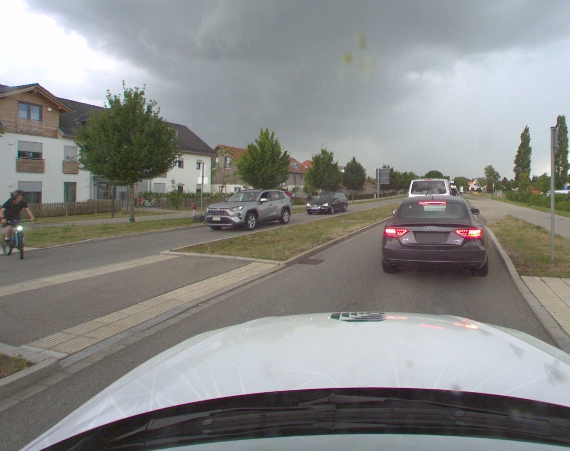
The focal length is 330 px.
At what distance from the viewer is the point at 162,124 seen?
18412mm

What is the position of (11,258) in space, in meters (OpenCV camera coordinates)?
(-6.36, 0.68, 9.62)

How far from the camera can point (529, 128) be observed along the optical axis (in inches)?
2348

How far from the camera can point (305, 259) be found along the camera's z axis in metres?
7.79

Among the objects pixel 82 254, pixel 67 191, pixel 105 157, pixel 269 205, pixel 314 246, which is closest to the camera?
pixel 314 246

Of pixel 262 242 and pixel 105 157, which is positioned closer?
pixel 262 242

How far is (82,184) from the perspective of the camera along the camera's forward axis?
31.5 metres

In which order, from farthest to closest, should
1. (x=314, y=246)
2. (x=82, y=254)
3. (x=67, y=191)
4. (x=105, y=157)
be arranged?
(x=67, y=191)
(x=105, y=157)
(x=82, y=254)
(x=314, y=246)

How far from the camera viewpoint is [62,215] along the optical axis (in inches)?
1046

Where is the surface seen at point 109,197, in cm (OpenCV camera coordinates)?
(-1525, -275, 3354)

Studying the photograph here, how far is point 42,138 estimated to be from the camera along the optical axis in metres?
28.7

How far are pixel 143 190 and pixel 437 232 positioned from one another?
116 ft

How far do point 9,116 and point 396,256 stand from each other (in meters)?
31.1

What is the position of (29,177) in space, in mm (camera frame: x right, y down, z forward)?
(-18134, -3717, 28424)

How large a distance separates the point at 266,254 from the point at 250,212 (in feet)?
19.9

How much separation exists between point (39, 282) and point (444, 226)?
670 cm

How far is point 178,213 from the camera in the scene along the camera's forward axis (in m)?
28.1

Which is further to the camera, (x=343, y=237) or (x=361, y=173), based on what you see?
(x=361, y=173)

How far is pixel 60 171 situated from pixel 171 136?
15959mm

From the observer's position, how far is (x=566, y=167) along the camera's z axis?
185ft

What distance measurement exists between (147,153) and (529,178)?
5827 centimetres

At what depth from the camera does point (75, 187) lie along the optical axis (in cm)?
3119

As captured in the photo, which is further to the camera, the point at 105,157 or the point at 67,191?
the point at 67,191
